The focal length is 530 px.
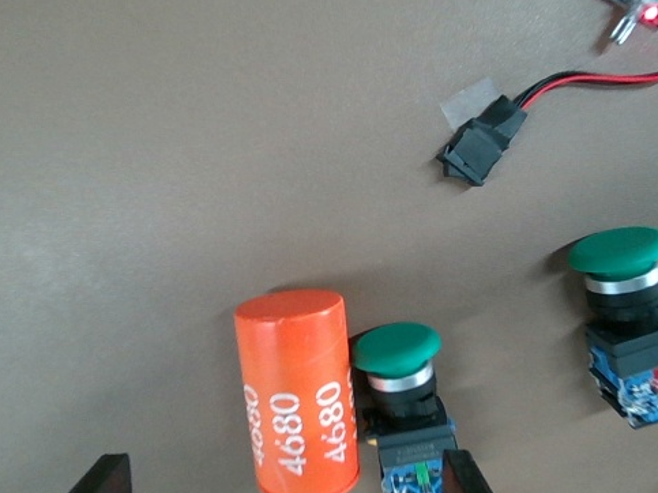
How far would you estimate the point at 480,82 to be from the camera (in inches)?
8.87

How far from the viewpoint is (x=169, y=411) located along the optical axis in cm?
25.1

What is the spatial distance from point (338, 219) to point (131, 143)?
0.098 metres

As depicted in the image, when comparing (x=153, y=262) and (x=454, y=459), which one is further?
(x=153, y=262)

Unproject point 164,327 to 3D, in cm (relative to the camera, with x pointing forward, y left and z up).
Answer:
(24.5, 7.7, -3.8)

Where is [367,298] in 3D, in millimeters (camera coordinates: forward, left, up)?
(241, -17, -24)

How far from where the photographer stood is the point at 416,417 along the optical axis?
8.75 inches

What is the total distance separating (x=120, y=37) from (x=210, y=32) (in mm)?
39

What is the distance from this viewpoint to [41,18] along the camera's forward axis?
227 mm

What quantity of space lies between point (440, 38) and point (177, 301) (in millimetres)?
163

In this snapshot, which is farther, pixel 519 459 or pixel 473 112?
pixel 519 459

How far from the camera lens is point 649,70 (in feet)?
0.731

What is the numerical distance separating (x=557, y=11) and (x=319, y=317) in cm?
15.9

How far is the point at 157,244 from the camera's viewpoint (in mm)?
240

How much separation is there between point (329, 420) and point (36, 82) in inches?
7.58

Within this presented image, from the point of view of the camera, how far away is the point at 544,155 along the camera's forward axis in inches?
9.02

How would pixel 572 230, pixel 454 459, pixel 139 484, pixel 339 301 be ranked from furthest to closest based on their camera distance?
pixel 139 484
pixel 572 230
pixel 339 301
pixel 454 459

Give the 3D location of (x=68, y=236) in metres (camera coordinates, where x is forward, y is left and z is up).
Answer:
(0.240, 0.120, 0.005)

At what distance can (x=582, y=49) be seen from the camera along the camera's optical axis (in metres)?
0.222

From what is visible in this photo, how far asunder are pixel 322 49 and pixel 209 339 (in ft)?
0.456

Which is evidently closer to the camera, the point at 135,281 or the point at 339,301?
the point at 339,301

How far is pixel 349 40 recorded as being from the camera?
0.737 ft

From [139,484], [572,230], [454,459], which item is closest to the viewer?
[454,459]
